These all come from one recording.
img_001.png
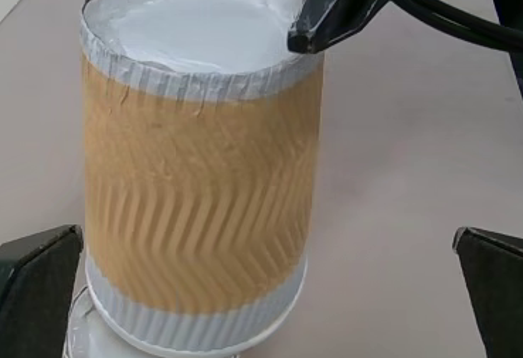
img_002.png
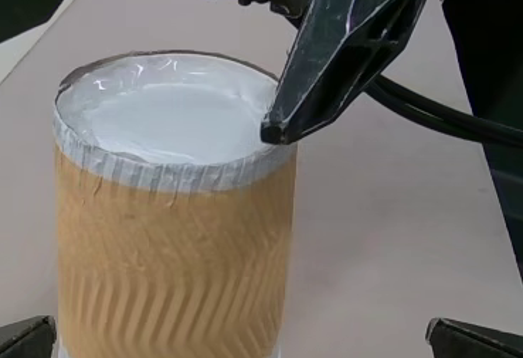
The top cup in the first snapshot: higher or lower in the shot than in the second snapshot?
Higher
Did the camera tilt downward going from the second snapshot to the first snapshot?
Yes
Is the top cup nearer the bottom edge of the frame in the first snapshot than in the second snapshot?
No
